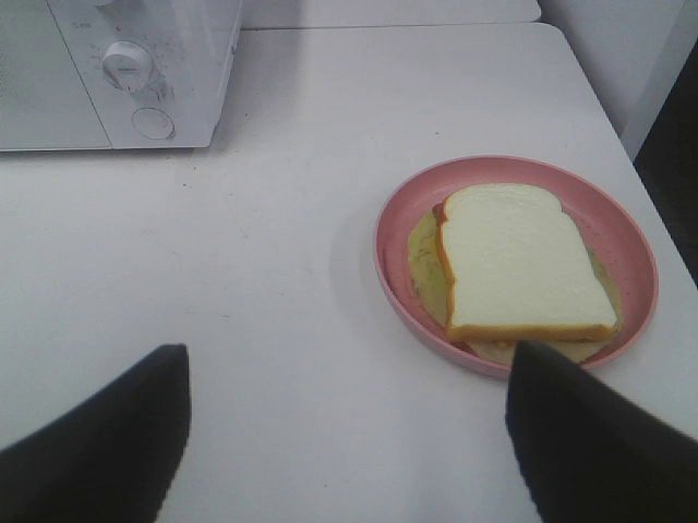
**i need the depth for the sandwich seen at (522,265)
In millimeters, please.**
About 381 millimeters

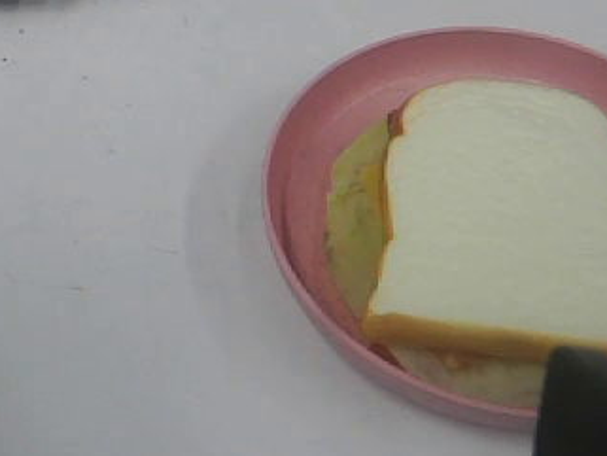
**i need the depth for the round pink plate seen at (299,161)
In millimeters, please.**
About 439 millimeters

